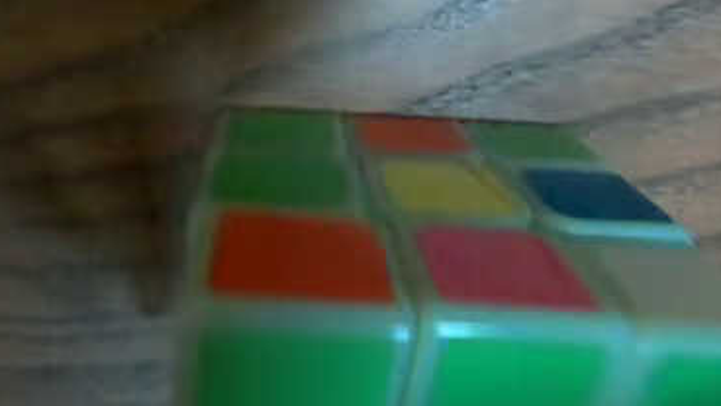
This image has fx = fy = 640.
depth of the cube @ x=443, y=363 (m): 0.053
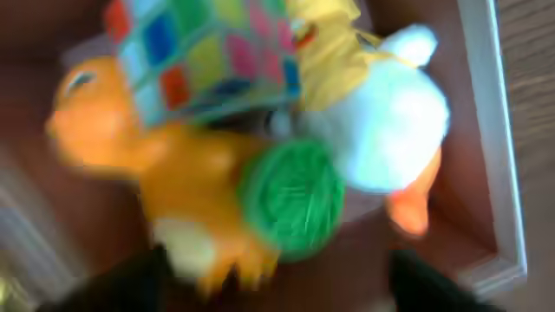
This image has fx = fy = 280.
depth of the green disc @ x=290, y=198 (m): 0.138
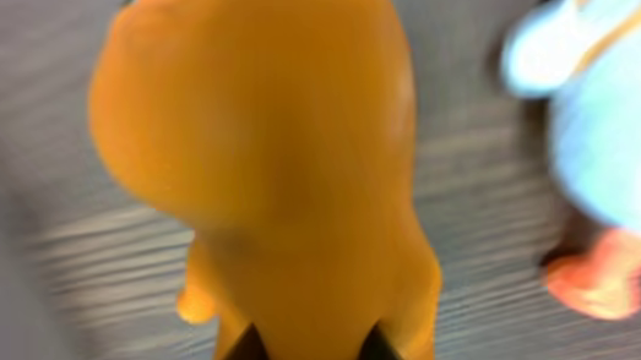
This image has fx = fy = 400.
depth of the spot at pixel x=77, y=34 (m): 0.148
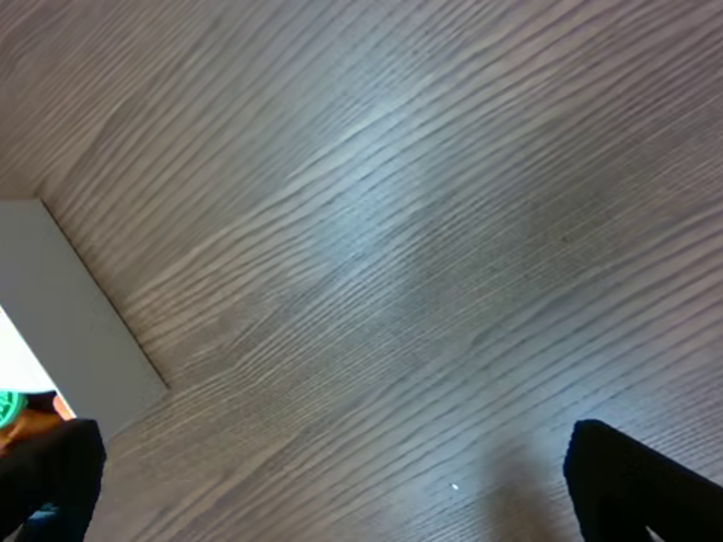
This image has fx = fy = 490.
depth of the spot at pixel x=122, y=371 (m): 0.365
